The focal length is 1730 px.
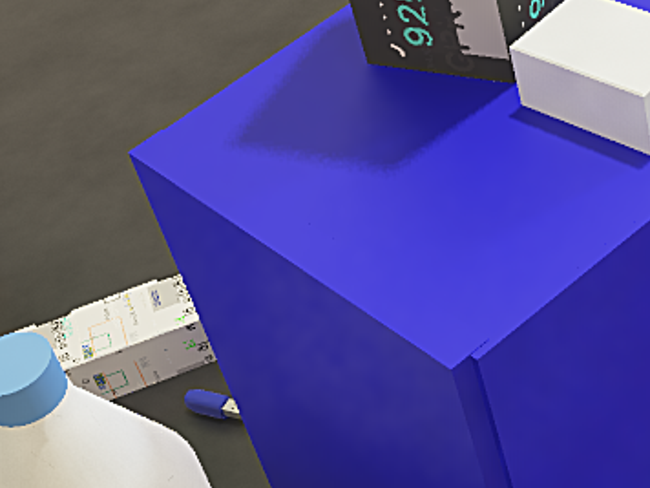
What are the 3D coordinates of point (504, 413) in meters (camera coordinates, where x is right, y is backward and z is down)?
(0.062, -0.596, 0.059)

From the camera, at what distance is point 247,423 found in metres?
0.81

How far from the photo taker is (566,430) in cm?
62.3

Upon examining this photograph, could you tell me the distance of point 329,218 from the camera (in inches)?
25.53

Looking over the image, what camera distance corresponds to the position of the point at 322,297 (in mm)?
630

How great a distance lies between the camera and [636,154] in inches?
24.84

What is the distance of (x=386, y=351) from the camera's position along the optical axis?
0.61 metres

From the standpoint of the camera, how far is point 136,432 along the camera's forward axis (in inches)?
24.54

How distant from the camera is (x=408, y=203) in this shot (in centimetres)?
64.3

